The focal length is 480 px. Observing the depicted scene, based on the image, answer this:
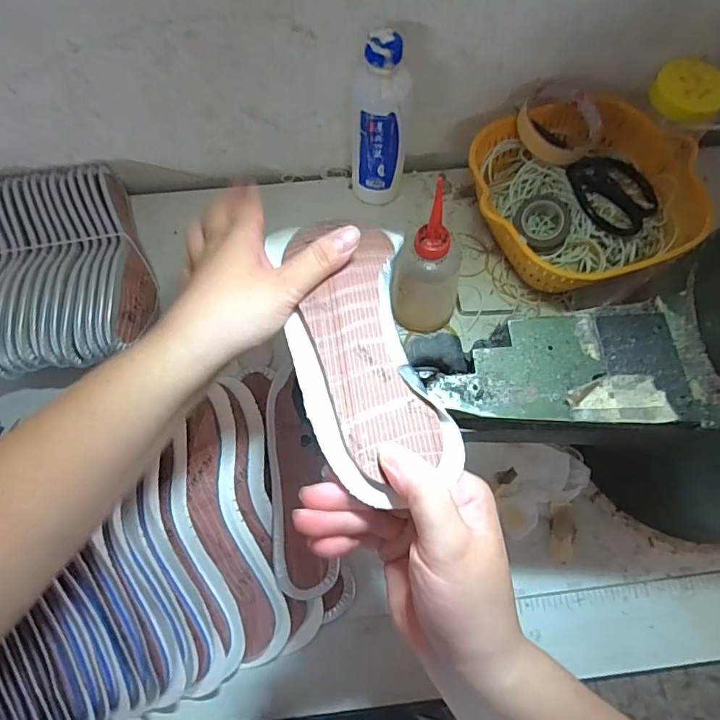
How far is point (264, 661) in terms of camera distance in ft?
1.267

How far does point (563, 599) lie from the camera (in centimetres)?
40.9

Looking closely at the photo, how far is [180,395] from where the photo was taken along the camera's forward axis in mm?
258

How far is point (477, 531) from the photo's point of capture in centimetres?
23.8

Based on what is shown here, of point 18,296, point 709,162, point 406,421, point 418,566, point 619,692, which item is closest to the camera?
point 418,566

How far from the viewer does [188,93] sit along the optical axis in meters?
0.453

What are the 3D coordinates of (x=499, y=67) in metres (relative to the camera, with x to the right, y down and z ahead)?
(0.135, -0.283, 0.468)

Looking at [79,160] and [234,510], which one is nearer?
[234,510]

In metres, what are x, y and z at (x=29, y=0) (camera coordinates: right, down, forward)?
(-0.249, -0.270, 0.363)

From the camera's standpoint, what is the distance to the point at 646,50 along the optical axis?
47.3 cm

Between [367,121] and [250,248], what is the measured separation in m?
0.233

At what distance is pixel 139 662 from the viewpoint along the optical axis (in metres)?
0.357

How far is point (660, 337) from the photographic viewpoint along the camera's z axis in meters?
0.295

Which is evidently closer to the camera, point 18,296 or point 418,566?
point 418,566

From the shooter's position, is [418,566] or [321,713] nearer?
[418,566]

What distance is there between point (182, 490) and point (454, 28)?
46.4 centimetres

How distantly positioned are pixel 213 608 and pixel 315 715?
11.3cm

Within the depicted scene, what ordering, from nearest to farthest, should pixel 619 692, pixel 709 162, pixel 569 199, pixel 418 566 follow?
pixel 418 566 → pixel 569 199 → pixel 709 162 → pixel 619 692

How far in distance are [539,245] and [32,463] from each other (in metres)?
0.451

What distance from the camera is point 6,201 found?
47.8 centimetres

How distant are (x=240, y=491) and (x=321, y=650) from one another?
14.2 cm

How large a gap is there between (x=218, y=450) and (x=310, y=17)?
14.60 inches

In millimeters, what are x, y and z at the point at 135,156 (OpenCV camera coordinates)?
(-237, -214, 509)
